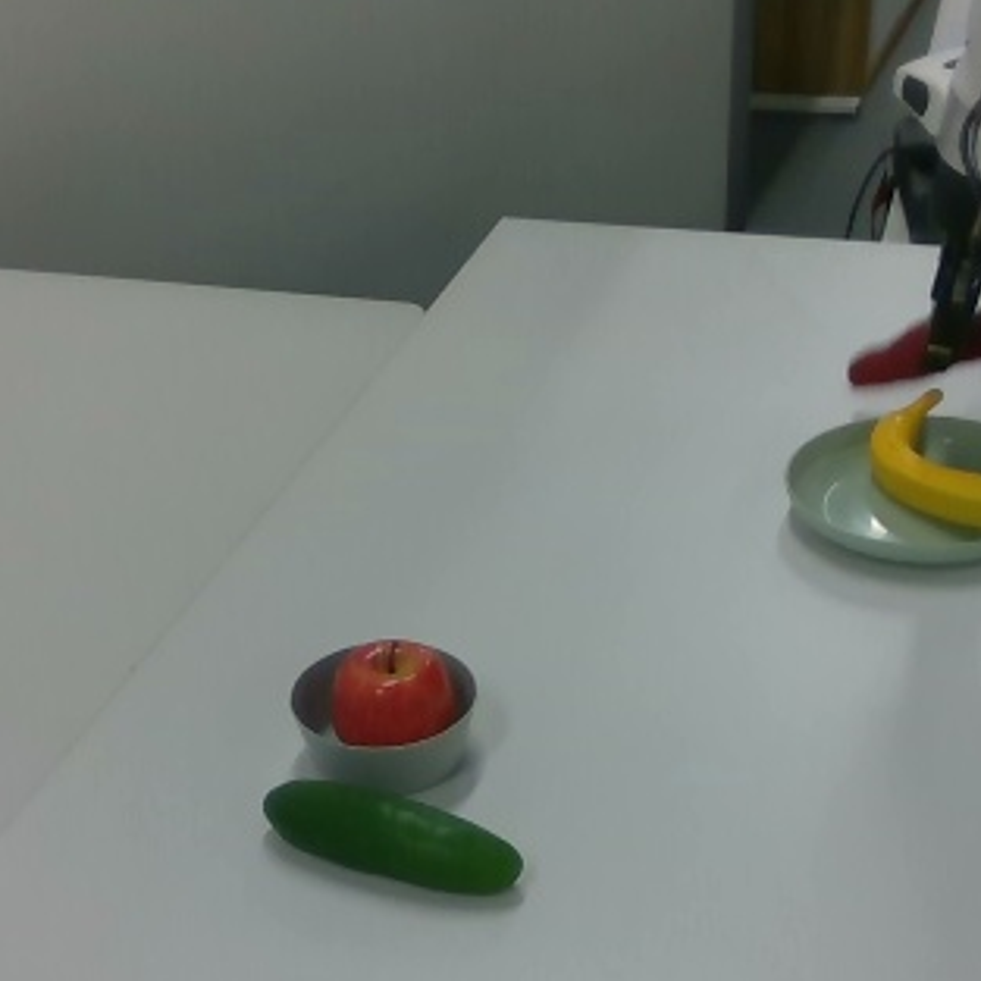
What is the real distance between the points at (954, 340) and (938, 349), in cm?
3.2
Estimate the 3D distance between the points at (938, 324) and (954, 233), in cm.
6.7
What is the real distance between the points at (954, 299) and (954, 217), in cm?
5.6
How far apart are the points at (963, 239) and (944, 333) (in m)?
0.076
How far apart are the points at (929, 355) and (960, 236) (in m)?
0.120
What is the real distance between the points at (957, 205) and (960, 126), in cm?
6.2
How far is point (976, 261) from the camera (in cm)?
136.7
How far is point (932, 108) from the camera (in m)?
1.325
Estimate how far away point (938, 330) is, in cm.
140.9
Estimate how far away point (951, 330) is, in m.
1.409
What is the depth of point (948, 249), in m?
1.390
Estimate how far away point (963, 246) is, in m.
1.360
